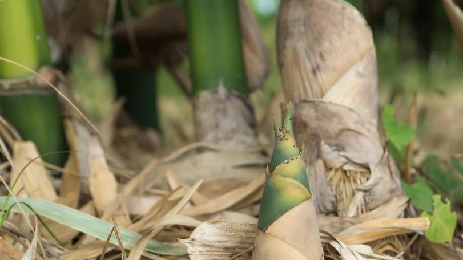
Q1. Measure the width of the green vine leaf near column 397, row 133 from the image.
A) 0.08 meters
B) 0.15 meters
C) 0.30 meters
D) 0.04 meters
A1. D

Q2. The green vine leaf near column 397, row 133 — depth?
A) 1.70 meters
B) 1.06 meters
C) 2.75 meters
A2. B

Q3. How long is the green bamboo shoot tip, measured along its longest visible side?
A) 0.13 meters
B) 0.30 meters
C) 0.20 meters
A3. A

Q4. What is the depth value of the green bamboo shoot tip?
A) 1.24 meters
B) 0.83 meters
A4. B

